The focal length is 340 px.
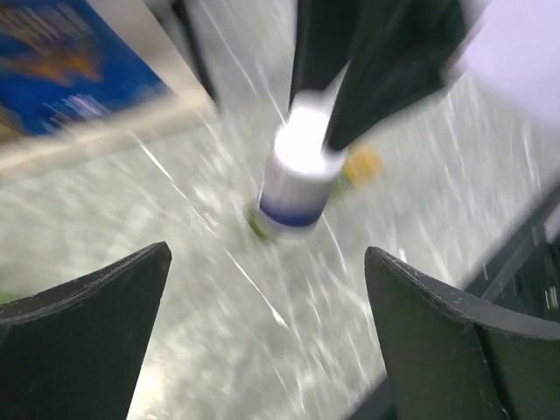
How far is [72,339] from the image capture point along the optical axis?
82 mm

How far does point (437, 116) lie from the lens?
57.5 centimetres

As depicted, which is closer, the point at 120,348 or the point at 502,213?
the point at 120,348

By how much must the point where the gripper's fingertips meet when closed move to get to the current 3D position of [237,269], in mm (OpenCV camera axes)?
(-40, 47, 235)

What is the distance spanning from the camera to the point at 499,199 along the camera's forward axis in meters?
0.506

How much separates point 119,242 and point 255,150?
0.689 feet

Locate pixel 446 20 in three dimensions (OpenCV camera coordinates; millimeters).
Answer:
(79, -90, 159)

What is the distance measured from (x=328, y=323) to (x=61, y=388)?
322 mm

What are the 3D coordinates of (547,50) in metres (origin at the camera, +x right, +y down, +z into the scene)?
(0.469, -0.283, 0.593)

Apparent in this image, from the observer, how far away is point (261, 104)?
1.703 ft

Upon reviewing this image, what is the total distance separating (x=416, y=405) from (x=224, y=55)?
1.892 ft

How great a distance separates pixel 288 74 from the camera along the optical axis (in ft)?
1.848

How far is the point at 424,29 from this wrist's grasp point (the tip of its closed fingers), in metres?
0.128

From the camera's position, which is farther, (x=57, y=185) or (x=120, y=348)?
(x=57, y=185)

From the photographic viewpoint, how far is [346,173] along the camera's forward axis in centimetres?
44.8

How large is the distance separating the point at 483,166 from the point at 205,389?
506 mm

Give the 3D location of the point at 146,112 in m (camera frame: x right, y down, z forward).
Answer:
(-0.171, -0.129, 0.440)

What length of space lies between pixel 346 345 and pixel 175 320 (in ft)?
0.594

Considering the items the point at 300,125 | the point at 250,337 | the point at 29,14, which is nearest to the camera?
the point at 300,125

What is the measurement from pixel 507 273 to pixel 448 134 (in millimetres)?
239

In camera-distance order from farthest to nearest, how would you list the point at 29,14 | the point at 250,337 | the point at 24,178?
the point at 29,14 > the point at 24,178 > the point at 250,337

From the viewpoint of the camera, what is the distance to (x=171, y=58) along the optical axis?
1.631ft

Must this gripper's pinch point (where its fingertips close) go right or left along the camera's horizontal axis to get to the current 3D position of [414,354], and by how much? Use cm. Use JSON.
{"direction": "right", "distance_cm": 4.3}

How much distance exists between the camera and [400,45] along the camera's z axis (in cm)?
16.2

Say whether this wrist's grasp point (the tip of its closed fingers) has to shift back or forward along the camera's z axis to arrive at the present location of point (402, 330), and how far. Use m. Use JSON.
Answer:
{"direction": "back", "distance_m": 0.047}

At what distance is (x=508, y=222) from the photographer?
1.595 ft

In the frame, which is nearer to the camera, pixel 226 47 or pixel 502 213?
pixel 502 213
